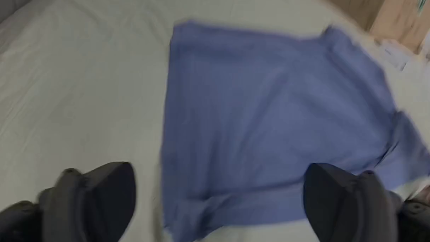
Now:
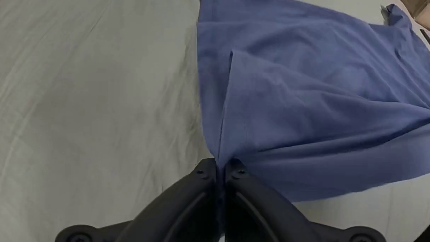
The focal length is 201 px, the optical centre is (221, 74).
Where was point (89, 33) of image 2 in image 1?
[94, 64]
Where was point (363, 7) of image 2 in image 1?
[306, 32]
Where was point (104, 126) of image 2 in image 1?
[105, 116]
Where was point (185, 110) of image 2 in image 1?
[159, 105]
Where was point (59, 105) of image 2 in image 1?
[73, 106]
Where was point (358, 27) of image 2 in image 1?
[295, 46]
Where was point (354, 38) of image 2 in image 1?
[289, 54]
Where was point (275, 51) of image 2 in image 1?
[220, 67]
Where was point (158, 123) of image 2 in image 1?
[141, 113]
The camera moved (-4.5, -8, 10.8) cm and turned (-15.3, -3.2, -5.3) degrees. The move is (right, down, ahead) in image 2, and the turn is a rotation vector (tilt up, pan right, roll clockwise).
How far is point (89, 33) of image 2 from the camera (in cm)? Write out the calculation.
Match in image 1: (94, 64)
Lens distortion: too large to triangulate
Depth ≈ 23.5 cm
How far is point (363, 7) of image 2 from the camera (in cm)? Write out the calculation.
Match in image 1: (306, 32)
Lens distortion: too large to triangulate
Depth ≈ 40.7 cm
